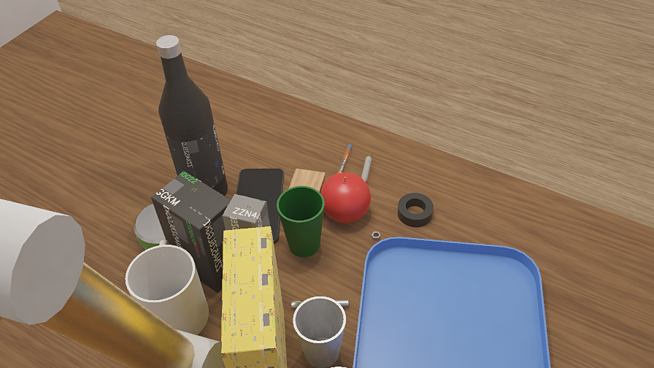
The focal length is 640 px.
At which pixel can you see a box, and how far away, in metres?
[194, 223], 0.846 metres

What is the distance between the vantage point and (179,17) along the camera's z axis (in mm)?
2590

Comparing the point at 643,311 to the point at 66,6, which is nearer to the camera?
the point at 643,311

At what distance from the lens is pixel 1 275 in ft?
1.26

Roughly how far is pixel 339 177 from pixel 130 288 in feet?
1.16

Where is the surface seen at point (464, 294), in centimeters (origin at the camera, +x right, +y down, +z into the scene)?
(20.0, 16.1, 93.4)

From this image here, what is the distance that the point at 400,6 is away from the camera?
8.511 ft

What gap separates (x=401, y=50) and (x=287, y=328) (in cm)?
167.8

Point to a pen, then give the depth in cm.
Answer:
(366, 166), 110.1 cm

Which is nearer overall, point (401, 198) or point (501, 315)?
point (501, 315)

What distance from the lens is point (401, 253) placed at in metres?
0.99

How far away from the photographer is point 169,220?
89.1 centimetres

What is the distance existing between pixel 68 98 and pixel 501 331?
91.6cm

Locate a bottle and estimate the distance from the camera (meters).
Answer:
(188,120), 0.928 meters

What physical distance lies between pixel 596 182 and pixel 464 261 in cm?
113.7

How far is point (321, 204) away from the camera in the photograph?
3.101 feet

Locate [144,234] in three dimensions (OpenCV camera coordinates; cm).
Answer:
(-27.9, 7.7, 98.7)

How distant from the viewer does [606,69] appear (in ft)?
7.51

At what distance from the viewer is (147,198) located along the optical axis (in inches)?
42.64

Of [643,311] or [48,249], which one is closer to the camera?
[48,249]
